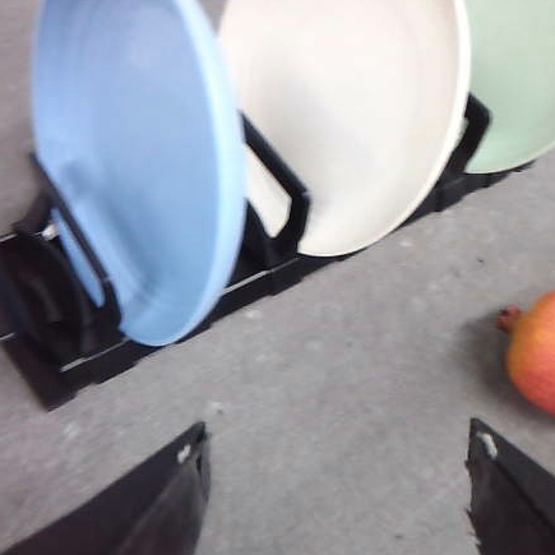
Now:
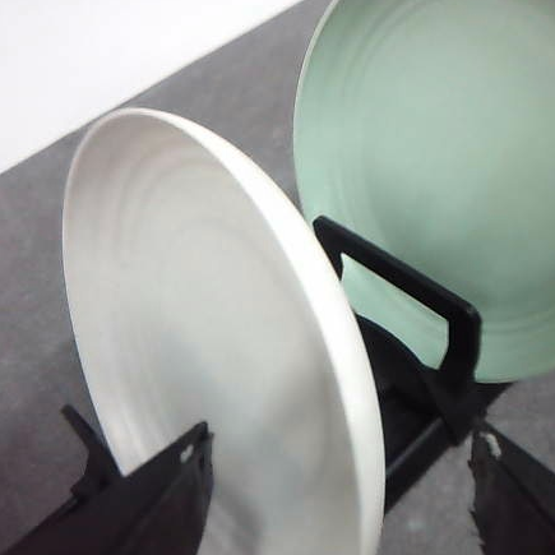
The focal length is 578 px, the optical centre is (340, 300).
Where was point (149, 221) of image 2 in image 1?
out of view
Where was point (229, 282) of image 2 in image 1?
[362, 34]
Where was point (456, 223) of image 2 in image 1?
[483, 66]
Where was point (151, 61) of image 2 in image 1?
out of view
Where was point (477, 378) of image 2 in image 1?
[468, 167]
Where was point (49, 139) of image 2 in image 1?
out of view
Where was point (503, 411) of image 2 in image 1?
[471, 201]
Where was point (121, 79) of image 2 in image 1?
out of view
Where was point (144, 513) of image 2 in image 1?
on the gripper
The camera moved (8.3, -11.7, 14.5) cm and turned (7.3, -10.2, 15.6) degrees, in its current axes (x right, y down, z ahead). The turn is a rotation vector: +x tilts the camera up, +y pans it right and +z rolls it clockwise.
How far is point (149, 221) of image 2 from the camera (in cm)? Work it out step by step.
In image 1: out of view, so can't triangulate
Estimated depth ~ 25.3 cm
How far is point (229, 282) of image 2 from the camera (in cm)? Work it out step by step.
In image 1: (362, 34)
Lens distortion: small
With the camera's turn undone = (362, 34) rotated by (-7.3, 10.2, -15.6) degrees = (401, 106)
Disparity in y = 106 - 282 = -176 px
Pixels from centre = 106 - 300 = -194 px
Depth = (focal length * move down - pixels from centre * move ahead) / disparity = (578 * (-11.7) - (-194) * 14.5) / (-176) = (-6762.6 - (-2813)) / (-176) = -3949.6 / (-176) = 22.4 cm
